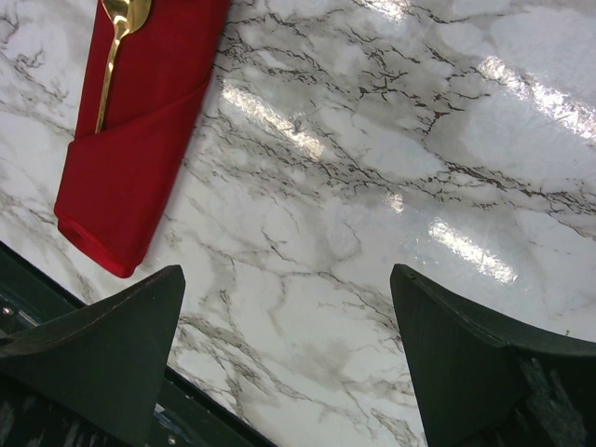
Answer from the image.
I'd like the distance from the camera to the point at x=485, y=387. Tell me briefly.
Depth: 7.4 cm.

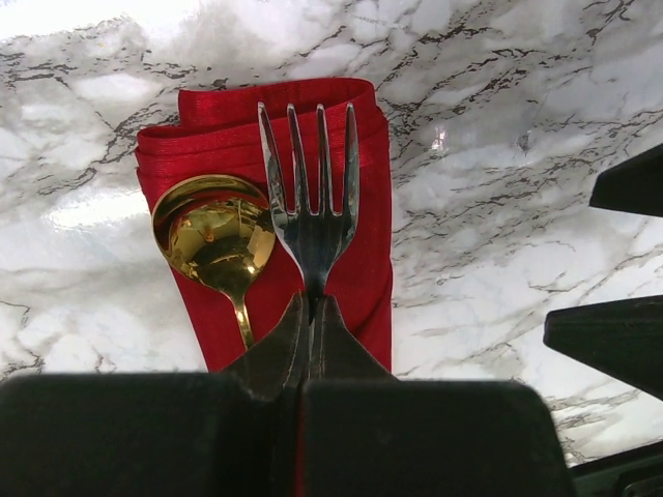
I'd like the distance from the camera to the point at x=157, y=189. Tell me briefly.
Depth: 12.4 cm.

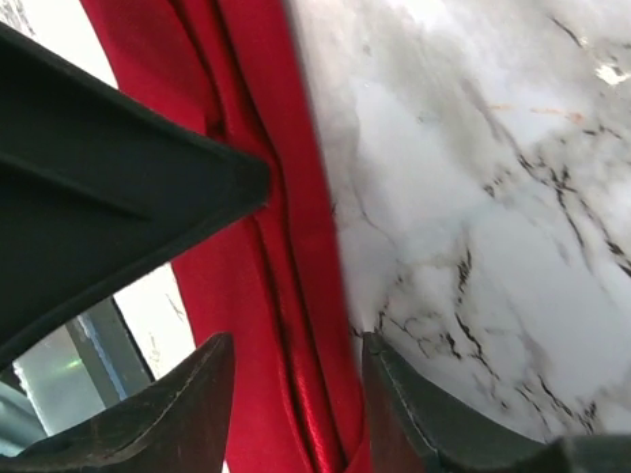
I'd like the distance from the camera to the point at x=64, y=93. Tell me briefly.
Depth: 11.4 cm.

